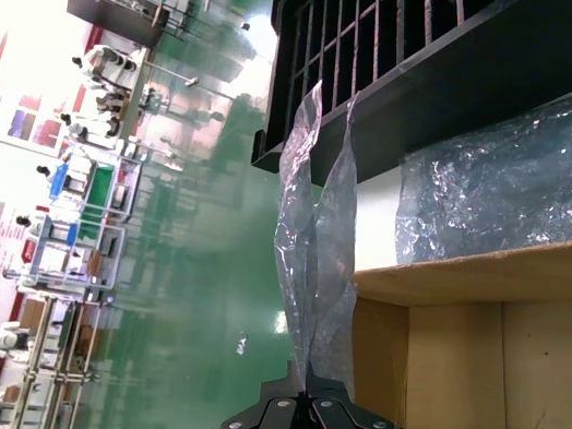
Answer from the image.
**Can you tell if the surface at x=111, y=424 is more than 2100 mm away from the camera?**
yes

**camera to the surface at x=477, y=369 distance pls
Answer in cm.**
43.0 cm

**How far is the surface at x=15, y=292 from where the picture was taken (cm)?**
664.8 cm

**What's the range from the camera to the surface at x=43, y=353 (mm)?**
5960 mm

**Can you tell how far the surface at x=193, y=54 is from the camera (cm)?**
576.3 cm

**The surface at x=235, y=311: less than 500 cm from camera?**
yes

